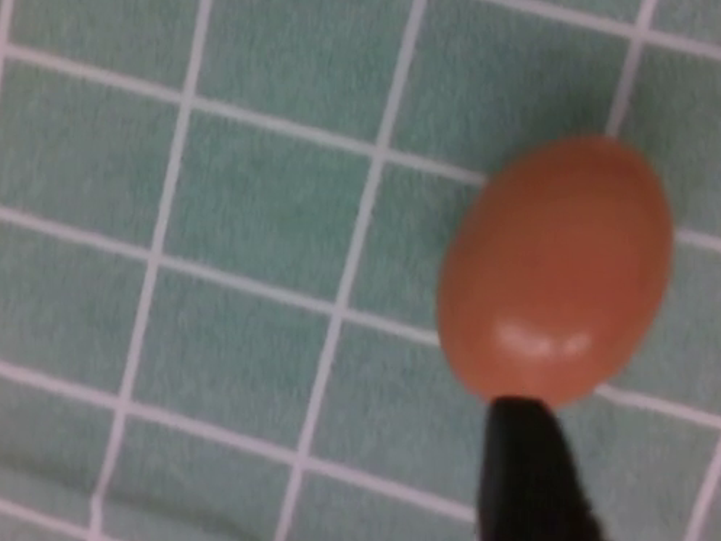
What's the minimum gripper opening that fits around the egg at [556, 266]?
4.2 cm, roughly.
